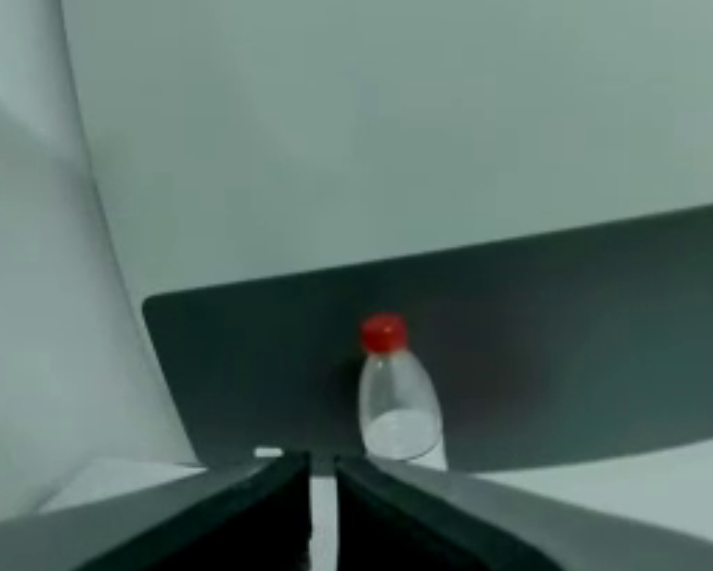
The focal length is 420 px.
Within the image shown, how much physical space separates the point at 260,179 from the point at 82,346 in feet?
1.326

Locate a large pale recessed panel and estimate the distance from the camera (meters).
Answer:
(458,23), 0.438 meters

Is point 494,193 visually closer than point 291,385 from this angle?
No

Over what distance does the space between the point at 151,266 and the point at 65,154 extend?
25.5 centimetres

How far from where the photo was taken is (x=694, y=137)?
1.374ft

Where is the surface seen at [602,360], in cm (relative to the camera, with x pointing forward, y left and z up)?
(34.2, -21.5, -6.8)

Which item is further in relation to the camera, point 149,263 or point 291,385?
point 149,263

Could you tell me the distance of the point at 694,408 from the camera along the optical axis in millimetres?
336

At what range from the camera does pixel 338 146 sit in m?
0.510

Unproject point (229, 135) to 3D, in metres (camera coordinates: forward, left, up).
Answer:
(0.533, 0.172, 0.205)

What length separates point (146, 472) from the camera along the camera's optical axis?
1.727 feet

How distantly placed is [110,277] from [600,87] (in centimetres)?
80.2

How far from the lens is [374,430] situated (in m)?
0.303

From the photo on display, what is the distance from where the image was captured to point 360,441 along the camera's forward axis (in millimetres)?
419

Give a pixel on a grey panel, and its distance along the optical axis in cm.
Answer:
[680, 302], 31.1 cm

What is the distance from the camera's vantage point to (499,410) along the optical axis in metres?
0.378

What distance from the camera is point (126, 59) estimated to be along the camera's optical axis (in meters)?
0.528

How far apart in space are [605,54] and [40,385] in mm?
872

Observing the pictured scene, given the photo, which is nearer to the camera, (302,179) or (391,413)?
(391,413)
